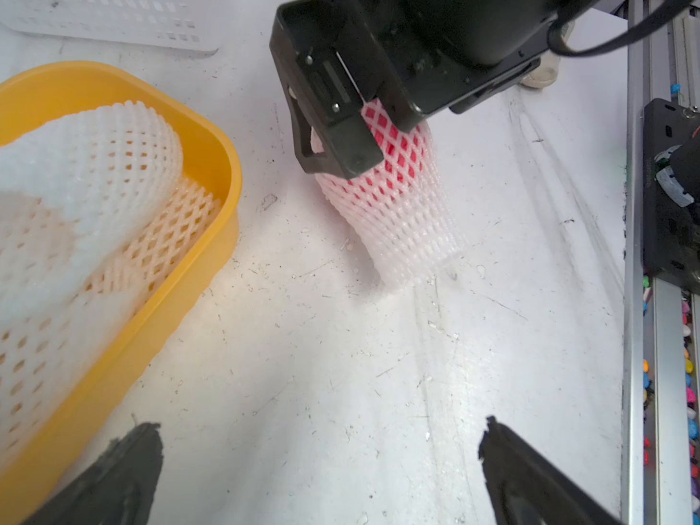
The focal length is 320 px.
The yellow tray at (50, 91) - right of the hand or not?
no
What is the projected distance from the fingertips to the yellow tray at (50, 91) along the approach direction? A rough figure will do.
17 centimeters
